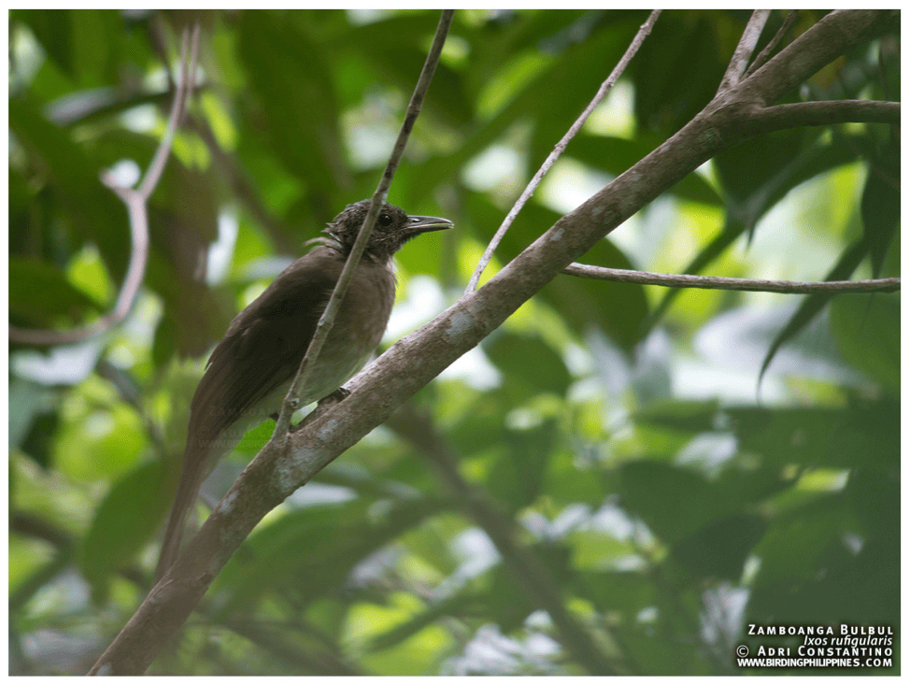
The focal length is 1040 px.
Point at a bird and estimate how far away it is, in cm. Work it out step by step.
Pixel: (287, 340)
Edge pixels: (155, 581), (402, 211)
Span in the image = sqrt((402 - 155)^2 + (581 - 211)^2) = 445 px
True span: about 22.6 cm
Distance = focal length * true span / span in the image = 1040 * 22.6 / 445 = 52.8 cm
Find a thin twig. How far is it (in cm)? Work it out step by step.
Pixel: (362, 234)
Edge pixels: (280, 439), (452, 9)
Span in the image = sqrt((452 - 280)^2 + (439 - 9)^2) = 463 px
True span: about 18.0 cm
Distance = focal length * true span / span in the image = 1040 * 18.0 / 463 = 40.4 cm
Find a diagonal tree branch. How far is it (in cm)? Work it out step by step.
Pixel: (467, 330)
Edge pixels: (92, 672), (888, 10)
Span in the image = sqrt((888 - 92)^2 + (672 - 10)^2) = 1035 px
True span: about 42.9 cm
Distance = focal length * true span / span in the image = 1040 * 42.9 / 1035 = 43.1 cm
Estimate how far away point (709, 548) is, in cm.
63.3
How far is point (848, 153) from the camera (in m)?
0.57
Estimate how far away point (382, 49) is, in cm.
67.0
